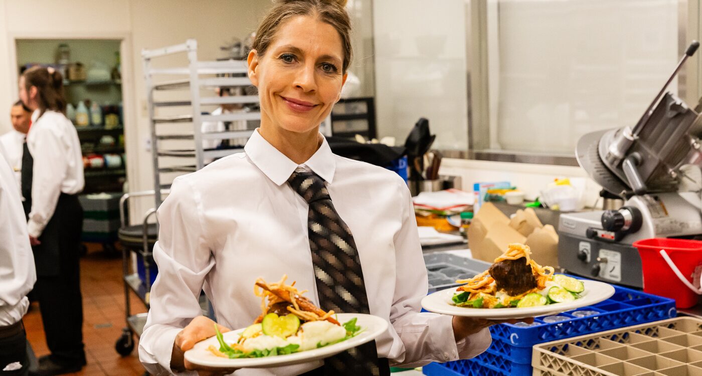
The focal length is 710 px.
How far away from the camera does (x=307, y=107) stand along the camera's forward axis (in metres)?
1.26

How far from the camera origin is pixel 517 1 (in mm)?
4211

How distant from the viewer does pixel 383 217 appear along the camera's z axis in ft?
4.54

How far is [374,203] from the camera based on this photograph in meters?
1.39

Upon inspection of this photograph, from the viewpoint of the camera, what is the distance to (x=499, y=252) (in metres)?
2.53

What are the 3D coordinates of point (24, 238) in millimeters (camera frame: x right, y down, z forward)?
(-1029, 161, 2225)

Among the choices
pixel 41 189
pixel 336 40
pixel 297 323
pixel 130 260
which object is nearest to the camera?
pixel 297 323

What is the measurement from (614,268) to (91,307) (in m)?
4.93

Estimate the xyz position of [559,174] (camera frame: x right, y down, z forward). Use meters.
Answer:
(1.07, -0.07, 3.61)

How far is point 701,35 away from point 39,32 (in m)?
6.77

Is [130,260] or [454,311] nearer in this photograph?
[454,311]

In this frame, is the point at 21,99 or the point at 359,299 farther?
the point at 21,99

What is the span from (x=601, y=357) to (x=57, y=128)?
3663 millimetres

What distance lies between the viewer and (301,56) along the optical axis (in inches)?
49.6

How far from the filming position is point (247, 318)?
126cm

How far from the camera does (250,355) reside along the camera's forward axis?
1031mm

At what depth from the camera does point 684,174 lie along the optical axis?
2301 millimetres

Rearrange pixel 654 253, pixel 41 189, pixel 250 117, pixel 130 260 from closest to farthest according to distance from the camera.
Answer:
1. pixel 654 253
2. pixel 250 117
3. pixel 41 189
4. pixel 130 260

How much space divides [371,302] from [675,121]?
1.30m

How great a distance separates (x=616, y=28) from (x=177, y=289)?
294cm

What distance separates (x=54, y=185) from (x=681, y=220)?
346 centimetres

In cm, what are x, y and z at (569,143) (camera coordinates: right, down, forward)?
(121, -24, 389)

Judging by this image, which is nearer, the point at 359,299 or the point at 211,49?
the point at 359,299
